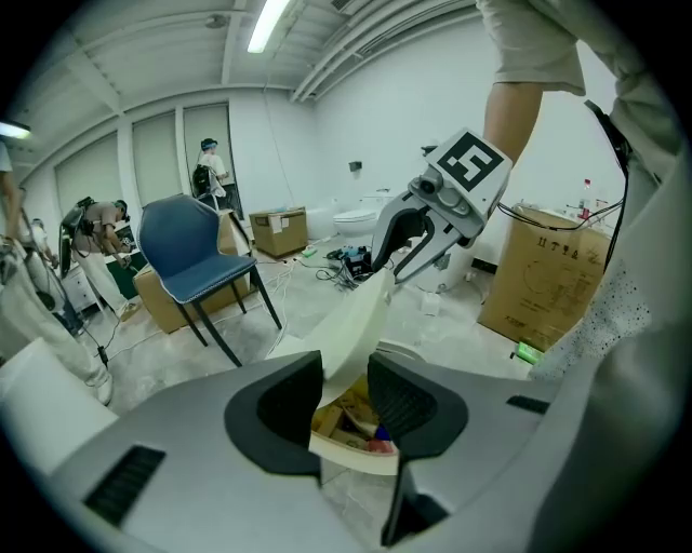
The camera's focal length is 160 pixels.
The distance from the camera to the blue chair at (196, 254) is 72 centimetres.
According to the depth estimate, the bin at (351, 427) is 42 centimetres from the camera.
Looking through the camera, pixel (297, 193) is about 281 centimetres away.
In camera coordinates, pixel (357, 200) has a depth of 245 centimetres.
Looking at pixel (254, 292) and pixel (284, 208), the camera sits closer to pixel (254, 292).
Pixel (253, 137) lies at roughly 201 centimetres from the camera.
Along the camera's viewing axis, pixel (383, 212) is 22 centimetres out.
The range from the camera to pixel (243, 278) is 114 centimetres.
